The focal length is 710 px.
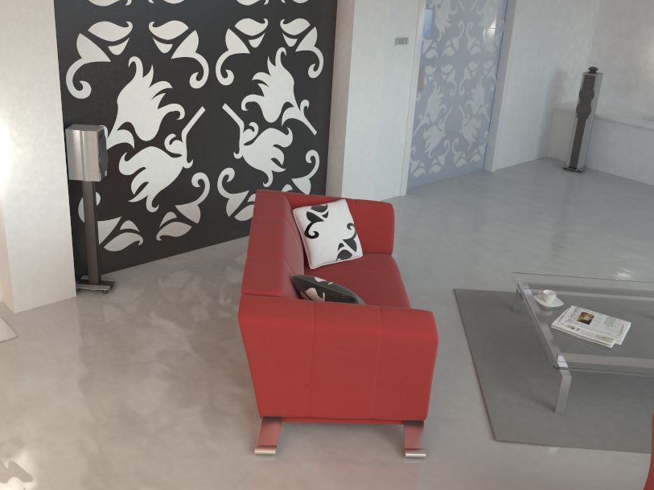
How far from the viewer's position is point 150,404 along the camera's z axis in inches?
146

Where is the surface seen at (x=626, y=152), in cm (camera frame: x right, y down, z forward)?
(336, -105, 800)

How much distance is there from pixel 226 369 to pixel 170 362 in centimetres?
33

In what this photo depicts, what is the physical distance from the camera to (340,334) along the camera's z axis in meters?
3.23

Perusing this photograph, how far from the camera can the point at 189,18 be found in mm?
4826

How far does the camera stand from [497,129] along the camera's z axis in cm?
780

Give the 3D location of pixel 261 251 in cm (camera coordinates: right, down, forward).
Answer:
(-35, 3, 376)

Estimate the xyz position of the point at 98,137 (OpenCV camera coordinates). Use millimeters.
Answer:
(-1412, -664, 4387)

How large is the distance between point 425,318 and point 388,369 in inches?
11.5

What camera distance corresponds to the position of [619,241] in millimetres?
6227

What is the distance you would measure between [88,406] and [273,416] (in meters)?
0.98

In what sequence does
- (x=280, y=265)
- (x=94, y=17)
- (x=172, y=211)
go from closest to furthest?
(x=280, y=265)
(x=94, y=17)
(x=172, y=211)

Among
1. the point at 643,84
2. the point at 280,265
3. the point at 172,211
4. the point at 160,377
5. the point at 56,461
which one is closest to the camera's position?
the point at 56,461

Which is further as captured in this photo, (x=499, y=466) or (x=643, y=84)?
(x=643, y=84)

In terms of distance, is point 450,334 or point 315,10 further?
point 315,10

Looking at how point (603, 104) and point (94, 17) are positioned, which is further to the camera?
point (603, 104)

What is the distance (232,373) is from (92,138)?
66.7 inches

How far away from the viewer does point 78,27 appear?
434 cm

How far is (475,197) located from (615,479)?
160 inches

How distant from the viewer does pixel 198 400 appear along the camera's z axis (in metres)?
3.75

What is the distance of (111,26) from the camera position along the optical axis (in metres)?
4.48

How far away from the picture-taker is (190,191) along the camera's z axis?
5.31 metres

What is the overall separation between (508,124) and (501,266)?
2884mm
